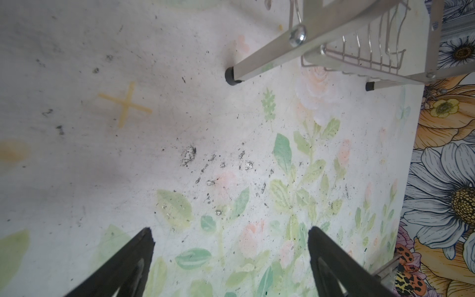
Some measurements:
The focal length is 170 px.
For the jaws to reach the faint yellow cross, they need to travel 7.7 cm left, 5.8 cm up and 5.8 cm forward.
